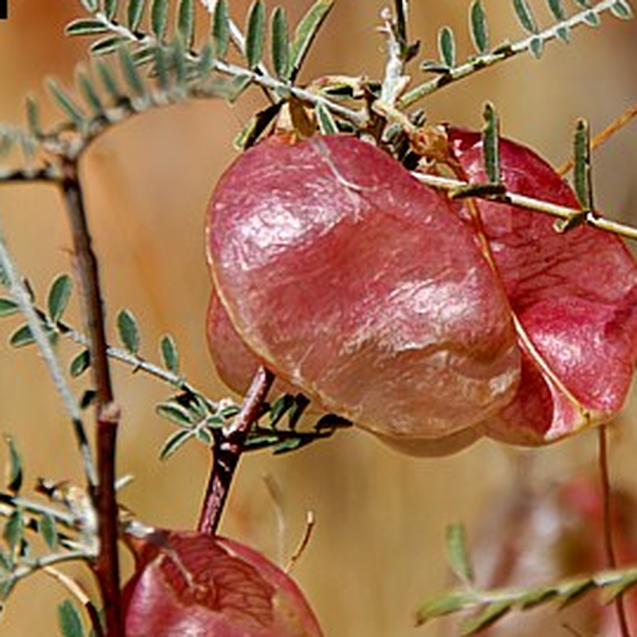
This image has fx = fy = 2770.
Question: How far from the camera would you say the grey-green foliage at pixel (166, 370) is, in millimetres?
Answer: 381 mm

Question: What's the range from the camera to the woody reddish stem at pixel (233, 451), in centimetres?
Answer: 35.7 cm

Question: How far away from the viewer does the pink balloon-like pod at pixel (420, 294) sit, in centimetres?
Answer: 34.3 cm

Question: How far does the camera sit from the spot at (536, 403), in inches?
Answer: 14.0 in

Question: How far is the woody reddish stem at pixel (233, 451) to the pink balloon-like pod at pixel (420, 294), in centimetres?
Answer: 3.4 cm

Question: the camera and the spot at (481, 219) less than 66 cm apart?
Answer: Yep

